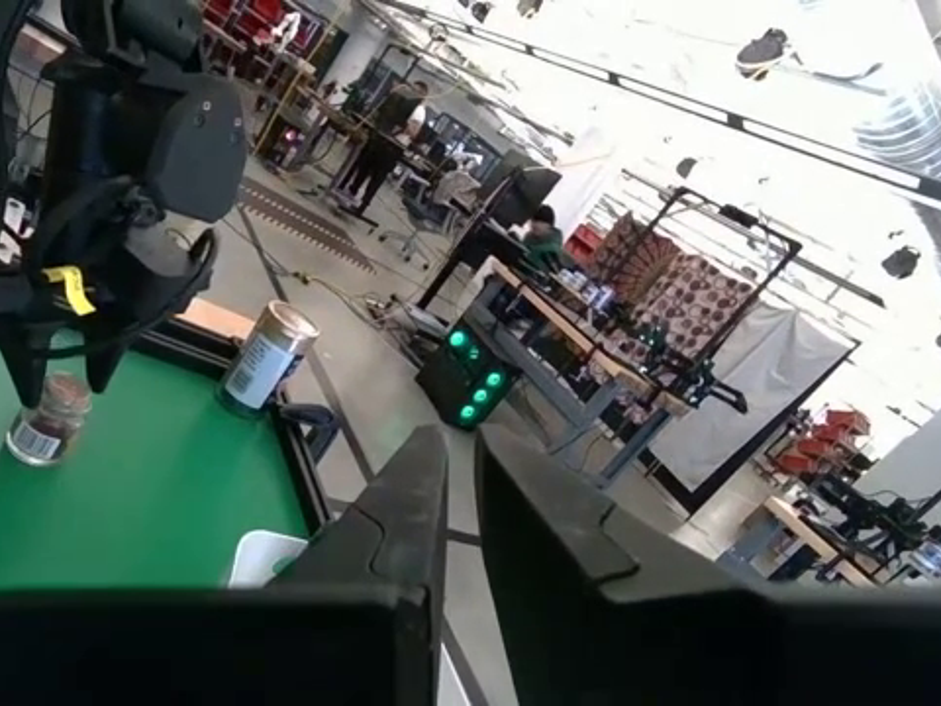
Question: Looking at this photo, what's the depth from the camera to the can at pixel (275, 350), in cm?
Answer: ~62.4cm

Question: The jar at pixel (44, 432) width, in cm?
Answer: ~3.5cm

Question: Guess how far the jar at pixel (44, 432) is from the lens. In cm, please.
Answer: ~43.2cm

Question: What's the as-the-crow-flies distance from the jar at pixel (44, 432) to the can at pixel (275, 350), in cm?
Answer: ~23.6cm

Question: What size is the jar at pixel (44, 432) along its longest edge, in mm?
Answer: ~66mm

